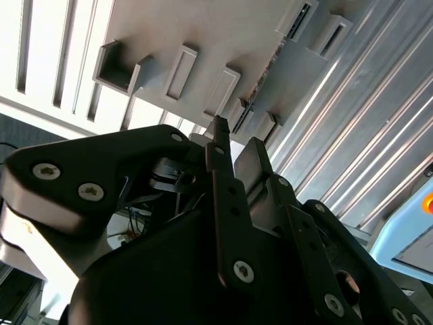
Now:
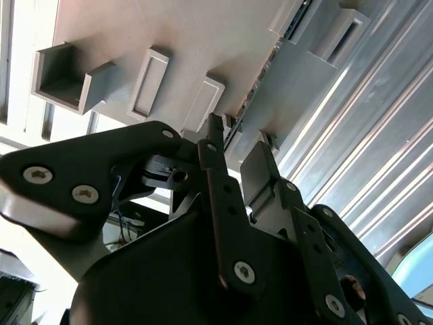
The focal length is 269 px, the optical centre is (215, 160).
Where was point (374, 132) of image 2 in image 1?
[360, 113]
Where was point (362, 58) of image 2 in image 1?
[349, 53]
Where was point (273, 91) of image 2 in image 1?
[278, 79]
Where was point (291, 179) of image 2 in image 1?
[291, 154]
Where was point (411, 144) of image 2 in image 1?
[389, 124]
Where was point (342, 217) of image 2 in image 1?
[335, 187]
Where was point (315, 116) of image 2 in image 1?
[312, 100]
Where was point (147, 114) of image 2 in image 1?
[177, 97]
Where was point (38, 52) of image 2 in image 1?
[102, 47]
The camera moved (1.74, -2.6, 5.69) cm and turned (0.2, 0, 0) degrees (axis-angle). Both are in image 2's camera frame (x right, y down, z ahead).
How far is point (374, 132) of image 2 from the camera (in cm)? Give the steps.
Same point in image 1: (360, 113)
Lens distortion: small
With the camera's turn undone = (360, 113) rotated by (-0.2, 0, 0) degrees = (360, 114)
Parallax in y = 114 - 132 = -18 px
Pixels from centre = 114 - 160 = -46 px
Depth = (focal length × move down - pixels from centre × move ahead) / parallax = (269 × (-2.6) - (-46) × 5.69) / (-18) = (-699.4 - (-261.74)) / (-18) = -437.66 / (-18) = 24.3 cm
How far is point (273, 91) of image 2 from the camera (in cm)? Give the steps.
Same point in image 1: (278, 79)
Lens distortion: small
With the camera's turn undone = (278, 79) rotated by (-0.2, 0, 0) degrees = (278, 80)
Parallax in y = 80 - 91 = -11 px
Pixels from centre = 80 - 160 = -80 px
Depth = (focal length × move down - pixels from centre × move ahead) / parallax = (269 × (-2.6) - (-80) × 5.69) / (-11) = (-699.4 - (-455.2)) / (-11) = -244.2 / (-11) = 22.2 cm
